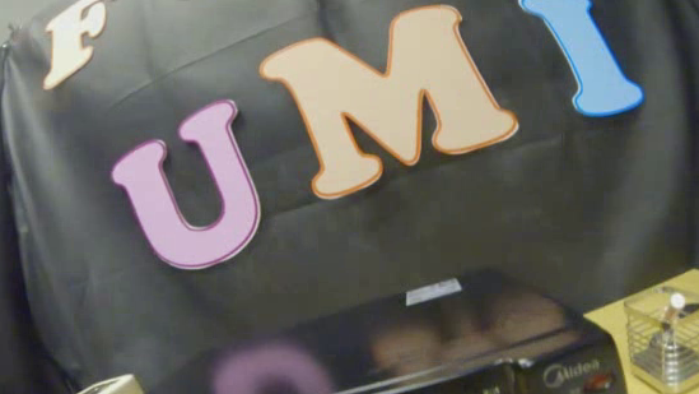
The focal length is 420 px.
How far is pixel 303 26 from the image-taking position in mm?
723

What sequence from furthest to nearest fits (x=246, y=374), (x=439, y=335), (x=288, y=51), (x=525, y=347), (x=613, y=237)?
(x=288, y=51) > (x=613, y=237) > (x=246, y=374) > (x=439, y=335) > (x=525, y=347)

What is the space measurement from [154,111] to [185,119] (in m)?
0.083

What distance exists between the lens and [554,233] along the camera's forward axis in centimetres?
64.5

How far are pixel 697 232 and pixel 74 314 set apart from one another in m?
1.323

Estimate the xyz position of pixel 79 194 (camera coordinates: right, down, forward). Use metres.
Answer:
(-0.586, -0.046, 0.786)

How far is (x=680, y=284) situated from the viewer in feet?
1.858

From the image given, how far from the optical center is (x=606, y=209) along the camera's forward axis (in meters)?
0.635

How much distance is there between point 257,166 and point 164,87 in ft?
0.975

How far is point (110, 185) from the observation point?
0.774 meters

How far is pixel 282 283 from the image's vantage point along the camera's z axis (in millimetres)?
707

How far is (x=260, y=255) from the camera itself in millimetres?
714

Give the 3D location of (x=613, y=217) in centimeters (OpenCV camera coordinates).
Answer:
(45.9, 1.1, 63.2)

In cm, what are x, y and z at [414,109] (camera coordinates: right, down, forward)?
(10.5, -17.2, 68.0)

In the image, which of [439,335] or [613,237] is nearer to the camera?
[439,335]

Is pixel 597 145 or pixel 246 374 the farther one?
pixel 597 145

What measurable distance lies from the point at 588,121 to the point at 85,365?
1177mm

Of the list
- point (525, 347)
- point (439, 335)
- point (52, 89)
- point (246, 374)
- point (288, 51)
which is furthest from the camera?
point (52, 89)

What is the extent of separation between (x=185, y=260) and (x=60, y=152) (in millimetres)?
461

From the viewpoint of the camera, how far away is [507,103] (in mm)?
664

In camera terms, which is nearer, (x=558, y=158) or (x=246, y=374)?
(x=246, y=374)

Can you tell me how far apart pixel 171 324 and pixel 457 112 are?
27.33 inches

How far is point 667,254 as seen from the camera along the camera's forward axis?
614mm
